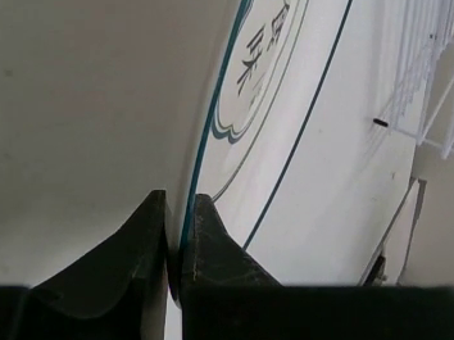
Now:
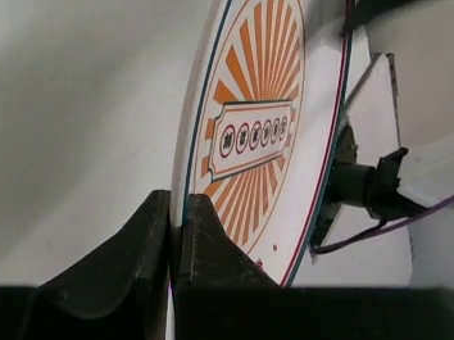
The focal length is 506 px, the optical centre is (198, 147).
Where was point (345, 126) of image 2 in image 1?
[379, 256]
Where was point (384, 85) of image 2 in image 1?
[410, 209]
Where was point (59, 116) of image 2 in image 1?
hidden
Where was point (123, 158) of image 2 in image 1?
out of view
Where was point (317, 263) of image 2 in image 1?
out of view
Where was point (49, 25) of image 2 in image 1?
hidden
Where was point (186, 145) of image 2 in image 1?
moved
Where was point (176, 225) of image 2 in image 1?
on the gripper
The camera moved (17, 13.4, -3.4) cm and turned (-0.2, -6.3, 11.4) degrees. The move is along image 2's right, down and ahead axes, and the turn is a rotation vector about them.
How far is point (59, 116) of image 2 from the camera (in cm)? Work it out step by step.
Match in image 1: hidden, so can't triangulate
Depth by eye: about 36.2 cm
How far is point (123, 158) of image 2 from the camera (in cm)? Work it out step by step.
Match in image 1: out of view, so can't triangulate
Depth by eye: about 41.7 cm
